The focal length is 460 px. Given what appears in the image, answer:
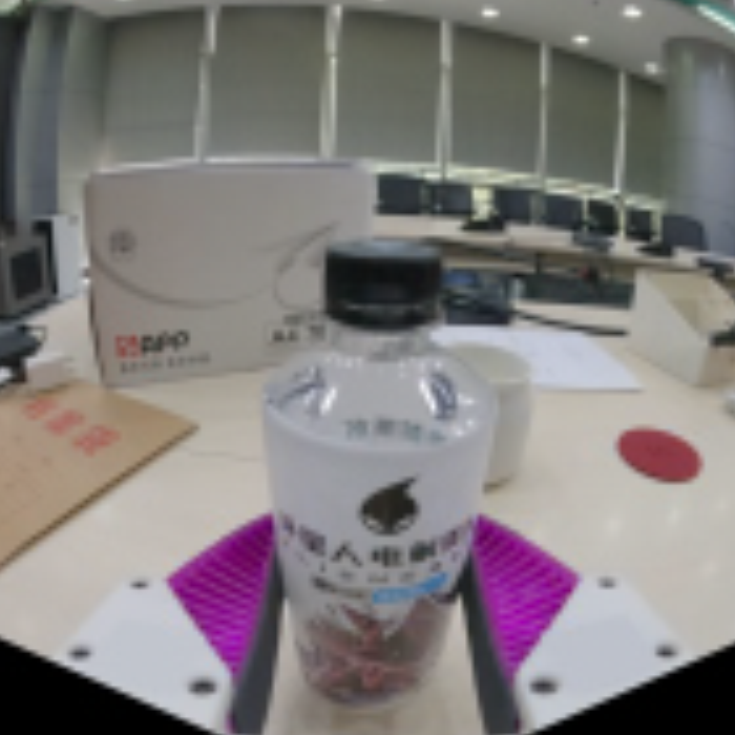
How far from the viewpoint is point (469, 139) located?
4946 mm

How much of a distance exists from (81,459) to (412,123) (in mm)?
5377

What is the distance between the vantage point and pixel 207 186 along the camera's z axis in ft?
1.325

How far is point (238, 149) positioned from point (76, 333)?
4737 mm

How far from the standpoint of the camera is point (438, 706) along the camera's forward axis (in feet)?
0.540

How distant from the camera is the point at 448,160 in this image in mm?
5017

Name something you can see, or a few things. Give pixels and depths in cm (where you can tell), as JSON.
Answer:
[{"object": "clear plastic water bottle", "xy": [375, 490]}, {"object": "large white box", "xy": [217, 291], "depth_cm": 45.1}, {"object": "white counter", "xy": [653, 543], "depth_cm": 25.4}, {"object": "flat brown cardboard sheet", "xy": [7, 480], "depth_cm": 27.0}]

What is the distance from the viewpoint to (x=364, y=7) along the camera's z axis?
4.014 metres

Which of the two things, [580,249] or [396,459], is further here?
[580,249]

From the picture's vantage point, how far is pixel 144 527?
262 millimetres

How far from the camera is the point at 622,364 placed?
563 millimetres

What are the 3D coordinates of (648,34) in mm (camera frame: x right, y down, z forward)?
(3051, -3548, 3184)

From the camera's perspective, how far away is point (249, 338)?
0.487 metres

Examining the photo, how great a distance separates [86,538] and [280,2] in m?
5.515

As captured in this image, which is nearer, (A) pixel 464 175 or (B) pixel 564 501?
(B) pixel 564 501

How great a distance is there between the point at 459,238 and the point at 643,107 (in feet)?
19.149

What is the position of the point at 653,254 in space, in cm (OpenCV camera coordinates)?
(141.5, -53.8, 189.7)

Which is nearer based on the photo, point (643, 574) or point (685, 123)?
point (643, 574)
